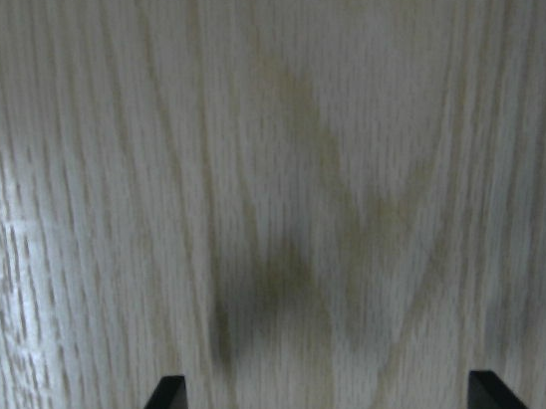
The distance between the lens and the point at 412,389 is 18.7 cm.
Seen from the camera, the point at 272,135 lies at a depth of 17.2 cm.
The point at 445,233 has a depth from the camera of 17.7 cm.
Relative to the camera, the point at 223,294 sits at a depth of 18.1 cm.
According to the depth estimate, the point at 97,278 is 17.9 cm from the camera.
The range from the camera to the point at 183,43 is 16.8 cm.
